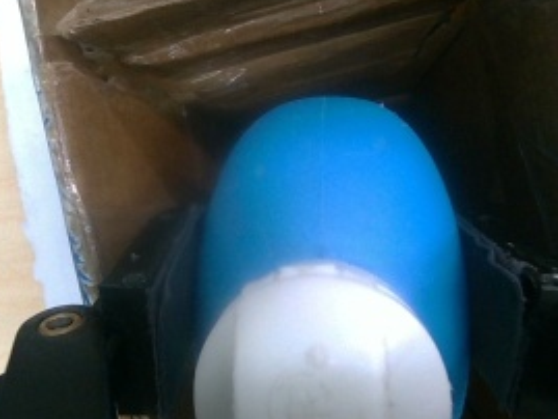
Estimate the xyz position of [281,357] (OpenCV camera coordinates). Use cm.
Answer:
(0.0, 1.8, 5.4)

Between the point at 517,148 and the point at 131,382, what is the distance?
9.9 centimetres

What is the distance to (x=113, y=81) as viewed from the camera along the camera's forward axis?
0.108 meters

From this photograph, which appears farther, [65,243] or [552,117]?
[65,243]

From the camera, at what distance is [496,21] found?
10.6cm

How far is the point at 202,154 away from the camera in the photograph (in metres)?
0.156

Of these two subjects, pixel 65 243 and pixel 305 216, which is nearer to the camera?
pixel 305 216

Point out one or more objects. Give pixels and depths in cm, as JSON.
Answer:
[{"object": "white cap", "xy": [318, 372], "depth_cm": 5.4}, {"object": "blue bottle", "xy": [328, 196], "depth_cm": 7.3}]

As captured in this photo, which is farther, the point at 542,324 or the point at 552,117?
the point at 552,117

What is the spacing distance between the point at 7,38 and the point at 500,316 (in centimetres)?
30.0

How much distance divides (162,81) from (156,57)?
0.051ft

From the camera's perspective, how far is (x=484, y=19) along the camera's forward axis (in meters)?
0.112

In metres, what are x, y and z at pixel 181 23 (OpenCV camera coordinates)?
(-0.022, -0.042, 0.100)

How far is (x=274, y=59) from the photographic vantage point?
13.6cm

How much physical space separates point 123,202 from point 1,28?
25.0cm

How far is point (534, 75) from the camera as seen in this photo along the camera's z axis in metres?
0.096

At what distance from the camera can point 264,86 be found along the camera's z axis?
15.6 cm

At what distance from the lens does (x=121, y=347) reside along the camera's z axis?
69 millimetres
